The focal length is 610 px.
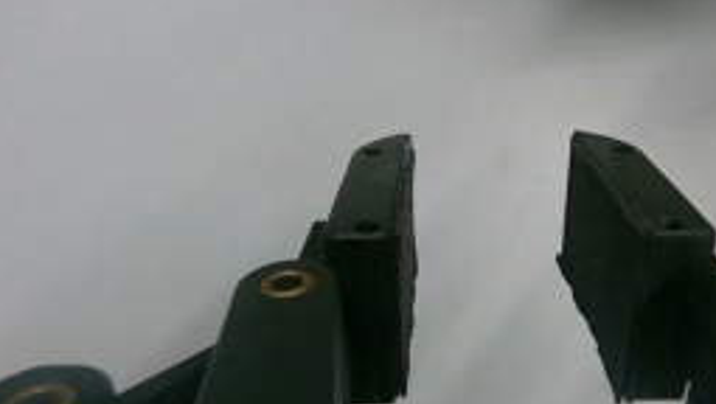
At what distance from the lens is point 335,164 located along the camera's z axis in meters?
0.177

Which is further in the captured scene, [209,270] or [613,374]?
[209,270]

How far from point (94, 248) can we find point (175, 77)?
56 millimetres

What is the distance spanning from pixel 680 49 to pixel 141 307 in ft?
0.634

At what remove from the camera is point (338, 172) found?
0.576 ft

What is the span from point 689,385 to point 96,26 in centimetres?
18.8

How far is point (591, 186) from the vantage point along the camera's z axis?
0.314 ft

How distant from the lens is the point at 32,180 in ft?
0.560

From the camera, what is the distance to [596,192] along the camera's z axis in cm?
9.3

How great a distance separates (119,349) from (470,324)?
0.084 meters

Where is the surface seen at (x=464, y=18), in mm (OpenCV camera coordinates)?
(37, -63, 207)

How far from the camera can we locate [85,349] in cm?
15.0

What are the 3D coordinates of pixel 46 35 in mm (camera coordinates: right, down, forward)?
(-89, -49, 194)

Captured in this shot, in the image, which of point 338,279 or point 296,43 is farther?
point 296,43

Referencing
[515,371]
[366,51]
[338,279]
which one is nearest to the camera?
[338,279]

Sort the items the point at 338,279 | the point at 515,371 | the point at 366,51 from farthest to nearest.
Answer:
the point at 366,51 > the point at 515,371 > the point at 338,279

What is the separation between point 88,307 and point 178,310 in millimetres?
20

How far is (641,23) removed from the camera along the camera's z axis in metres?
0.211

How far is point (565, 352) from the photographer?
0.501 feet

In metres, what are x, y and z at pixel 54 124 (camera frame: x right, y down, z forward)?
(-0.081, -0.021, 0.179)

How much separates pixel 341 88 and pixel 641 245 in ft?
0.422

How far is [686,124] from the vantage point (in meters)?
0.190
